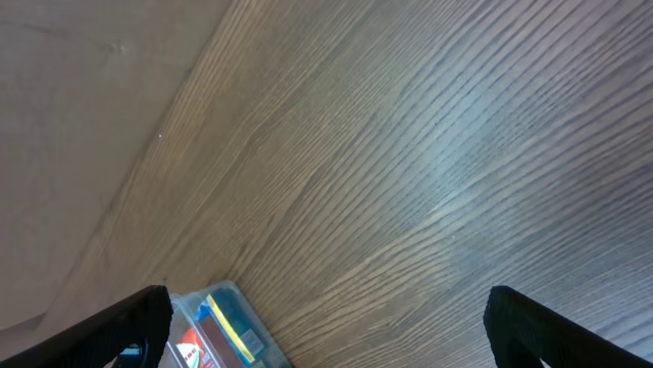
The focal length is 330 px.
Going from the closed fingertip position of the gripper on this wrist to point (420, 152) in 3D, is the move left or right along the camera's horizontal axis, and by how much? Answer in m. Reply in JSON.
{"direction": "right", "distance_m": 0.101}

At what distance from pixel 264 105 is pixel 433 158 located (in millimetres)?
224

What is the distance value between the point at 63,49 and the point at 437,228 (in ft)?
1.501

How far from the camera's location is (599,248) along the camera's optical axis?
0.280 m

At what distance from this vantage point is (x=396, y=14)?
1.112 feet

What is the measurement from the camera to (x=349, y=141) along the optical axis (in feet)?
1.249

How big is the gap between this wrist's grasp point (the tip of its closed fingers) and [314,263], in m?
0.335

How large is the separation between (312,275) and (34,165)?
0.426 meters

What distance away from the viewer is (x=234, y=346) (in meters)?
0.449

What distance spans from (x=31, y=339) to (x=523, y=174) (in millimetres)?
1220

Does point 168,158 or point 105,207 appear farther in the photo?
point 105,207

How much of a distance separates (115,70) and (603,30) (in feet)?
1.708

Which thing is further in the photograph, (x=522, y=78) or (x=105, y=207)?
(x=105, y=207)

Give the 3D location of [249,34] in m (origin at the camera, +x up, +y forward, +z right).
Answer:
(0.193, 0.430, -0.097)

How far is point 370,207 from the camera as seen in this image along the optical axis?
377 mm

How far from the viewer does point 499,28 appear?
29.7 centimetres

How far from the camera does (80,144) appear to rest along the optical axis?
486mm

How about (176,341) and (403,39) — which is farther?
(176,341)

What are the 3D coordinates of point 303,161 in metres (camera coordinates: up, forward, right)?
(0.027, 0.413, -0.025)

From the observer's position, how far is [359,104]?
14.54 inches

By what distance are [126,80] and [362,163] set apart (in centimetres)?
34.1

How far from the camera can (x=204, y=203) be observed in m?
0.507

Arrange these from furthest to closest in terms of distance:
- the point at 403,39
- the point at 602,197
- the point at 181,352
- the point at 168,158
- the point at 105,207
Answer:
1. the point at 105,207
2. the point at 168,158
3. the point at 181,352
4. the point at 403,39
5. the point at 602,197

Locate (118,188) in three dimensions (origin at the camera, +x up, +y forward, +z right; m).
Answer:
(-0.011, 0.612, -0.381)

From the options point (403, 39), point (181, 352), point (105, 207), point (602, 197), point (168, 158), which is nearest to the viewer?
point (602, 197)

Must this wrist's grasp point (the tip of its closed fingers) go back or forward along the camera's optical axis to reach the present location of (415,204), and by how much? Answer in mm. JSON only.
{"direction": "forward", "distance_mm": 257}

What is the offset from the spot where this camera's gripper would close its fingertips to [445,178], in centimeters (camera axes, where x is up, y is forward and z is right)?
(3.9, 24.0, 12.3)
